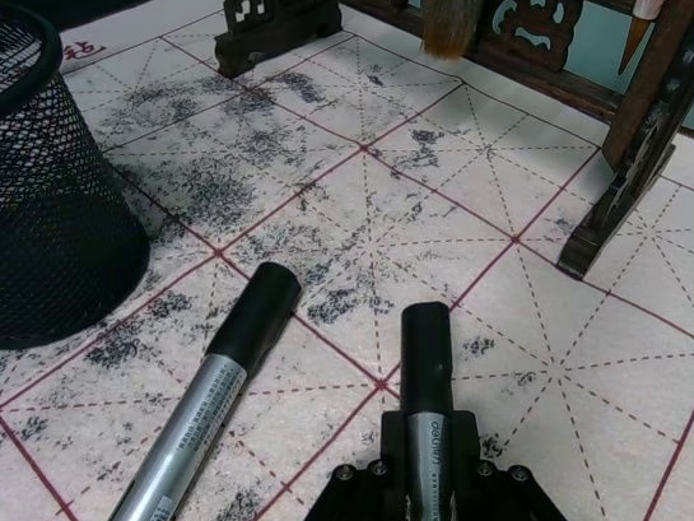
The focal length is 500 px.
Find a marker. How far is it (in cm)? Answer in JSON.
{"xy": [256, 321], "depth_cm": 18.8}
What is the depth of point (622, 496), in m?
0.167
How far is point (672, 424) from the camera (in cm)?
18.4
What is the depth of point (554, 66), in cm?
22.8
